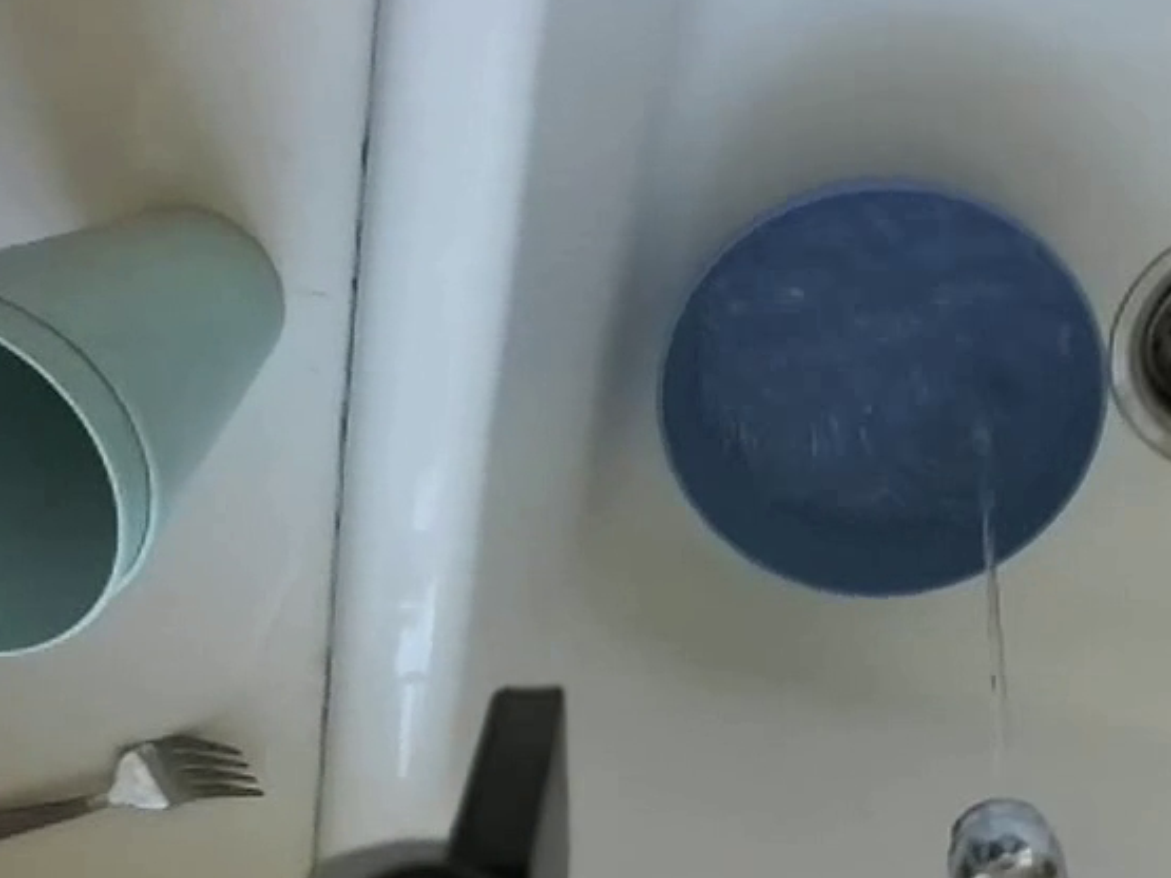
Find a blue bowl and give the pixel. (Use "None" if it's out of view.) column 882, row 391
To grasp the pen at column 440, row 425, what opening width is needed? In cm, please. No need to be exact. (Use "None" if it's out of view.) None
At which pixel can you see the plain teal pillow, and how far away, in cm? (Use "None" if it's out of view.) None
